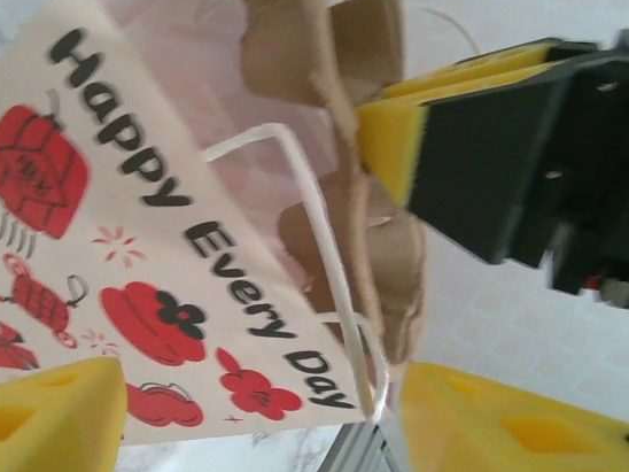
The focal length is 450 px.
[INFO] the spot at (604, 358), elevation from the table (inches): 13
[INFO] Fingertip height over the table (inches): 12
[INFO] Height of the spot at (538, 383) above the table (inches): 10
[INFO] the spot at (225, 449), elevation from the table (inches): 0
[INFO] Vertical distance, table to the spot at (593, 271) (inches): 14
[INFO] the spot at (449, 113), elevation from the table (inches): 13
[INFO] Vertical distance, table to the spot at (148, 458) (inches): 0
